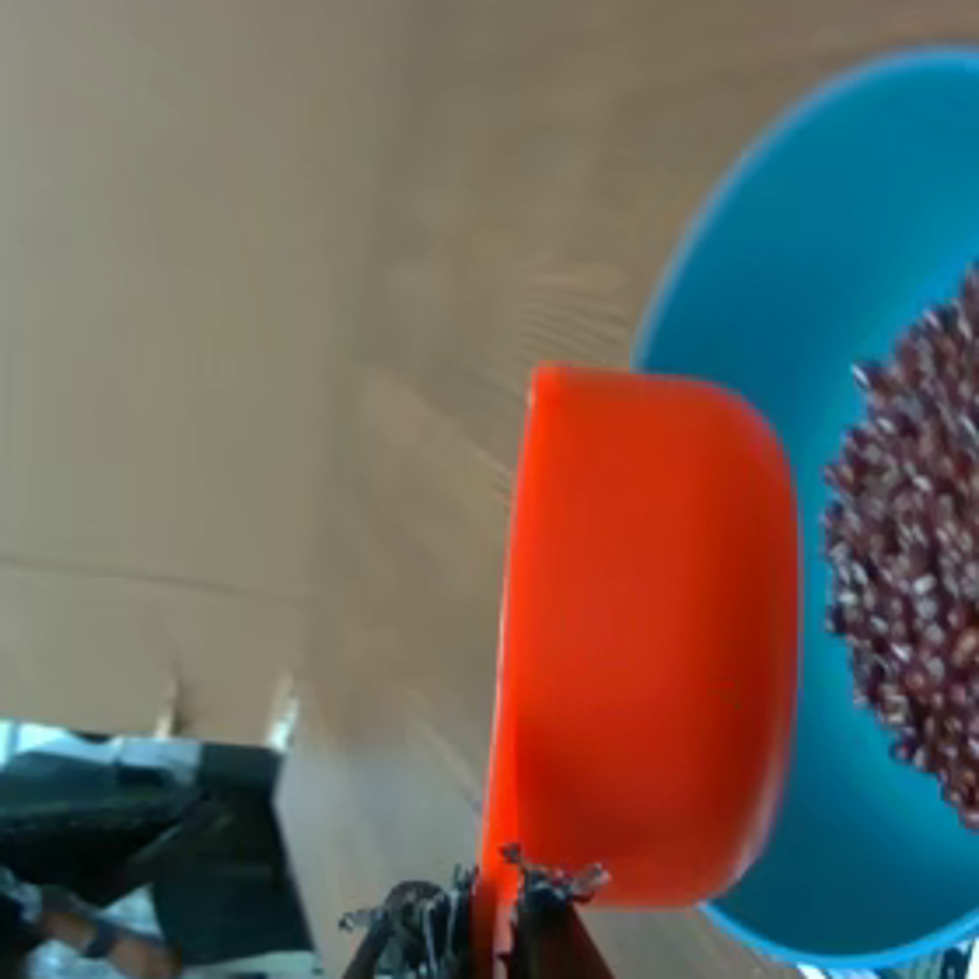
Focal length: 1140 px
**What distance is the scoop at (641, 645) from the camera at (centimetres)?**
11.4 cm

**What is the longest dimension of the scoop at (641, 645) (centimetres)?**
5.7 cm

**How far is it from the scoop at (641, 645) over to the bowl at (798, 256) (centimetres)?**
17.7 cm

